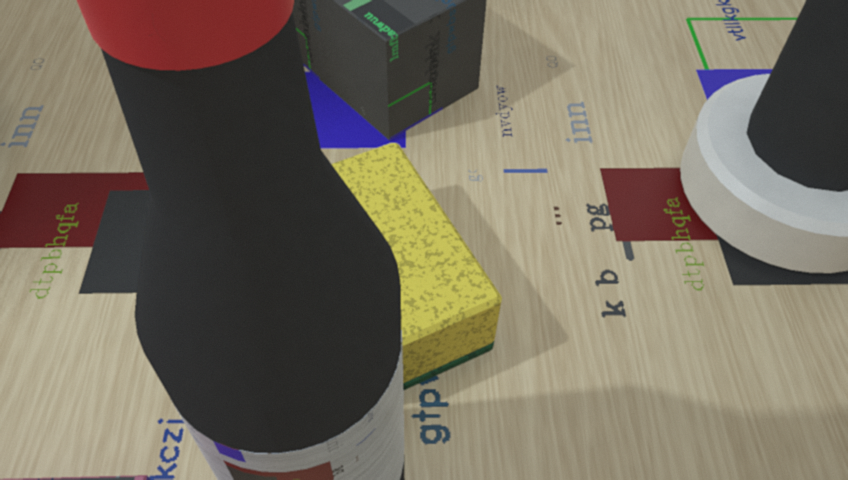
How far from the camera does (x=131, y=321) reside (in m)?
0.325

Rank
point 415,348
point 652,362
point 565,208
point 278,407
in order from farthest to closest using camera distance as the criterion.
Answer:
point 565,208 → point 652,362 → point 415,348 → point 278,407

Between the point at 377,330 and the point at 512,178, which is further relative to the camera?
the point at 512,178

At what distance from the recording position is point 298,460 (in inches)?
6.95

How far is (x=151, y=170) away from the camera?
12.3 cm

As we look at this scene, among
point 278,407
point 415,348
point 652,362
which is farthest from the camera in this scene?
point 652,362

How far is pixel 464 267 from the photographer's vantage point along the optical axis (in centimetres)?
29.6

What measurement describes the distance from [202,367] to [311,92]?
0.945 feet

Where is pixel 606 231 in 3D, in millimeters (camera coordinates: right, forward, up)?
(87, 359, 4)

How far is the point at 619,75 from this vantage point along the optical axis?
427 mm

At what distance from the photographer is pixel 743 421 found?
0.986ft

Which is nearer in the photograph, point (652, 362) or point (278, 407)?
point (278, 407)

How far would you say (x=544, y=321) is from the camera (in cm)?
32.8

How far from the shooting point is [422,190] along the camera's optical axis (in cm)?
32.0

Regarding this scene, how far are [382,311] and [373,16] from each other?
0.740 feet

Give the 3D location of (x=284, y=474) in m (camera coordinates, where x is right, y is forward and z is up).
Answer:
(-0.034, 0.182, -0.057)

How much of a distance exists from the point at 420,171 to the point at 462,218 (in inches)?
1.44

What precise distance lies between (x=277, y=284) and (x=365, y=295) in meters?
0.023

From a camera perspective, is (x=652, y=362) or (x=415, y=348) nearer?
(x=415, y=348)

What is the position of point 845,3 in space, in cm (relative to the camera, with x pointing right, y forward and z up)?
(15.4, 27.4, 8.7)

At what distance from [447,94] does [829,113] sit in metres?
0.183

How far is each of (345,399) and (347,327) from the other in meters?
0.020

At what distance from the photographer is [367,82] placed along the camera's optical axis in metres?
0.377
